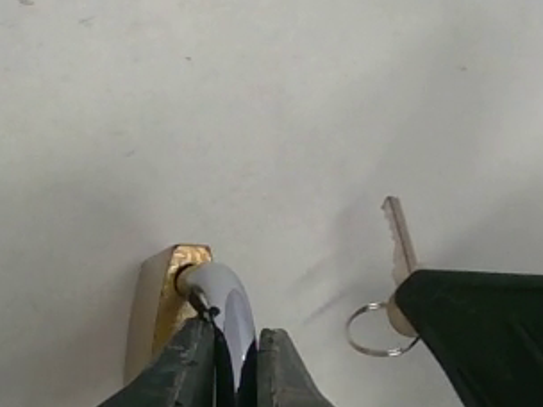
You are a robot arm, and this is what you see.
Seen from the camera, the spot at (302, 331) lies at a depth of 25.8 cm.
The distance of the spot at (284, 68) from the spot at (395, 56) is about 5.1 cm.
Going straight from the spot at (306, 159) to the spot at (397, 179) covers 4.2 cm.
